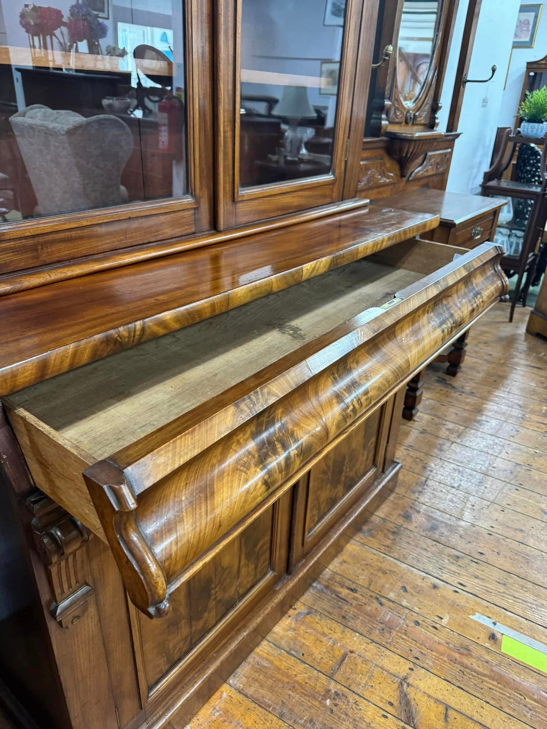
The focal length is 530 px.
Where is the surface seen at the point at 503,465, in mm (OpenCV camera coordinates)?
(862, 379, 1985)

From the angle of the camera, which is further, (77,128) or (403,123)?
(403,123)

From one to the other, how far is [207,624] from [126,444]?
625mm

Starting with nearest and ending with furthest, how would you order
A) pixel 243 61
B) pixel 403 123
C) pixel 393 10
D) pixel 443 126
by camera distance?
pixel 243 61
pixel 393 10
pixel 403 123
pixel 443 126

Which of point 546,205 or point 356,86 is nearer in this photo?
point 356,86

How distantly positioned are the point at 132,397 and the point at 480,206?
6.72 ft

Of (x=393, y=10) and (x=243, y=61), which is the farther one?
(x=393, y=10)

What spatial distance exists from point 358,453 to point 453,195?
157cm

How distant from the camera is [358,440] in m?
1.51

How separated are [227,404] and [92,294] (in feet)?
1.07

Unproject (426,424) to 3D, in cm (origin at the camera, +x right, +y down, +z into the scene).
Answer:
(65, 25, 223)

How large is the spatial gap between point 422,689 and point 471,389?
5.07 feet

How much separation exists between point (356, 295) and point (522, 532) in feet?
3.28

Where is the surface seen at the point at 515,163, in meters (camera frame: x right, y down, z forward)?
(1.75, -1.45, 3.82)

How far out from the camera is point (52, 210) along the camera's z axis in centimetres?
85

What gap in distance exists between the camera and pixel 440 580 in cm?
151

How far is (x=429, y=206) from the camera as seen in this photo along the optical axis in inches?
86.0

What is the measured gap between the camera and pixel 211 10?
0.95 metres

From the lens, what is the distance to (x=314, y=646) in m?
1.32

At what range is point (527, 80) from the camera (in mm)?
4809

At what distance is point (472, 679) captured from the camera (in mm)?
1256

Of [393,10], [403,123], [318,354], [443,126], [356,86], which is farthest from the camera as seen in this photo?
[443,126]

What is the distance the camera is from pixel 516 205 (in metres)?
3.55
